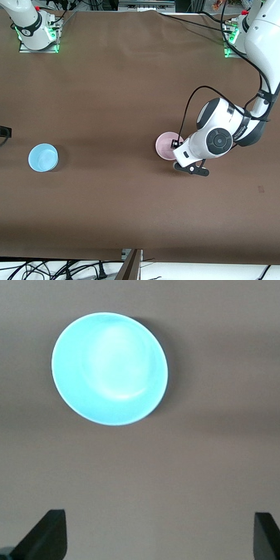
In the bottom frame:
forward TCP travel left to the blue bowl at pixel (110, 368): 218 millimeters
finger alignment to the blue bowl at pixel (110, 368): left 73 millimeters, up 74 millimeters
